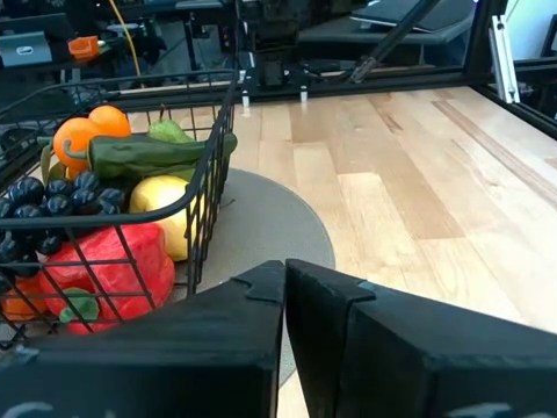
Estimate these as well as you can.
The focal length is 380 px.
> Guess how far point (x=221, y=358) is from the lens.
(A) 17 mm
(B) 37 mm
(B) 37 mm
> How far away does point (x=435, y=59) sit from the point where this was shot?
(A) 549 mm
(B) 1236 mm
(C) 824 mm
(D) 1855 mm
(C) 824 mm
> Estimate depth: point (x=160, y=98).
(A) 736 mm
(B) 2513 mm
(C) 1360 mm
(A) 736 mm
> What's the z-distance of point (x=468, y=228) from the camera?
(A) 360 mm
(B) 169 mm
(C) 80 mm
(D) 37 mm
(A) 360 mm
> is point (x=266, y=307) more distant from the lens than point (x=106, y=62)
(A) No
(B) Yes
(A) No
> How much is the distance from point (x=266, y=307) to point (x=458, y=221)?
(A) 647 mm
(B) 353 mm
(B) 353 mm
